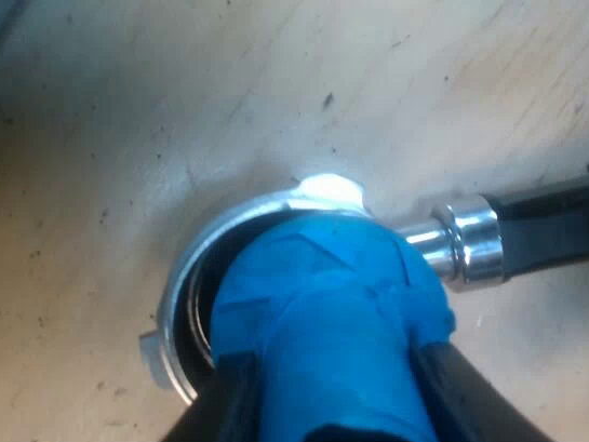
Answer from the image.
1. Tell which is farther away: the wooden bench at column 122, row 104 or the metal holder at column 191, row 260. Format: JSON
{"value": "wooden bench"}
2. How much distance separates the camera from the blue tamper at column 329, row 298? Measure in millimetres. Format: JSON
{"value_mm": 115}
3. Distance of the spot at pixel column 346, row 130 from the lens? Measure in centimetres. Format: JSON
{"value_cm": 18.7}
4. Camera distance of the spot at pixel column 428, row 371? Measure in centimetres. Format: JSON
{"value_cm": 10.3}
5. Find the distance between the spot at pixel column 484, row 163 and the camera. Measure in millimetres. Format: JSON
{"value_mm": 195}
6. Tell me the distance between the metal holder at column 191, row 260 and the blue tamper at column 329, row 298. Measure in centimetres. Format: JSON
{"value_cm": 4.6}
